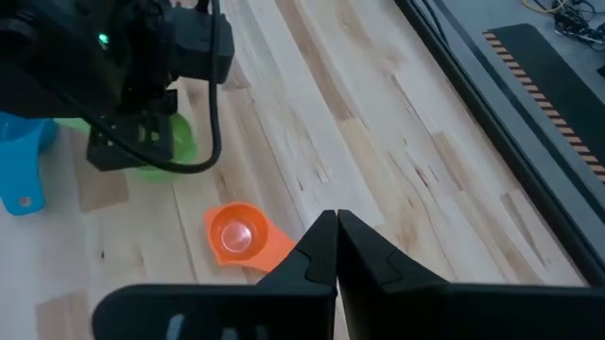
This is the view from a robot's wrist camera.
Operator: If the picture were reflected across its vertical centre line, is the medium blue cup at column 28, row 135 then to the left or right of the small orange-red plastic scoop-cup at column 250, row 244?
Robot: right
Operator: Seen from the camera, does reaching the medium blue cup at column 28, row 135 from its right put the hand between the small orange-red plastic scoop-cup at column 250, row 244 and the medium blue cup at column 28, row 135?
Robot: yes
